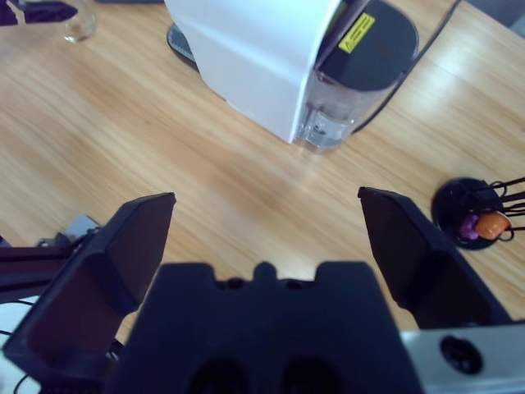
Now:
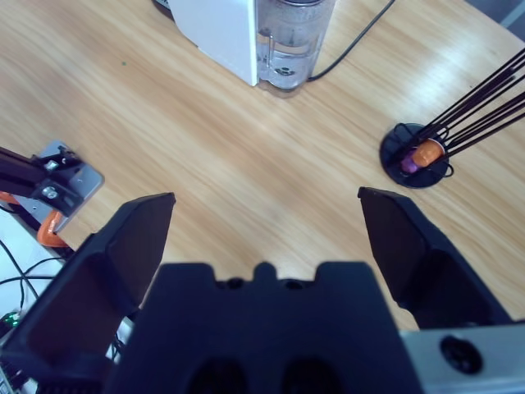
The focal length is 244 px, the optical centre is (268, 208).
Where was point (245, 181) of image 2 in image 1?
[287, 251]
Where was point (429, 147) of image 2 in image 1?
[495, 220]
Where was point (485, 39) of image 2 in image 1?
out of view
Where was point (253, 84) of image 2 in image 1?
[290, 141]
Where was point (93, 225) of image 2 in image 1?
hidden
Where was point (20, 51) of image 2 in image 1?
[30, 109]
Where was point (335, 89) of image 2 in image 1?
[378, 140]
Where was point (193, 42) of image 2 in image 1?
[221, 96]
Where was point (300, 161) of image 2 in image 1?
[345, 225]
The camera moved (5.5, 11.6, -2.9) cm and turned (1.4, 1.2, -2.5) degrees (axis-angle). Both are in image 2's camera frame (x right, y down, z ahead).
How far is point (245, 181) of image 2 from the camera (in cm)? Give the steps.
Same point in image 1: (287, 251)
Lens distortion: small
Corrected for the turn = (287, 251) rotated by (-1.4, -1.2, 2.5) degrees = (280, 258)
Disparity in y = 258 − 181 = 77 px
Pixels from centre = 258 − 208 = 50 px
Depth = (focal length × move down − pixels from centre × move ahead) / disparity = (244 × 11.6 − 50 × (-2.9)) / 77 = (2830.4 − (-145)) / 77 = 2975.4 / 77 = 38.6 cm
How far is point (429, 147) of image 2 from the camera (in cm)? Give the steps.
Same point in image 1: (495, 220)
Lens distortion: small
Corrected for the turn = (495, 220) rotated by (-1.4, -1.2, 2.5) degrees = (485, 235)
Disparity in y = 235 − 147 = 88 px
Pixels from centre = 235 − 208 = 27 px
Depth = (focal length × move down − pixels from centre × move ahead) / disparity = (244 × 11.6 − 27 × (-2.9)) / 88 = (2830.4 − (-78.3)) / 88 = 2908.7 / 88 = 33.1 cm
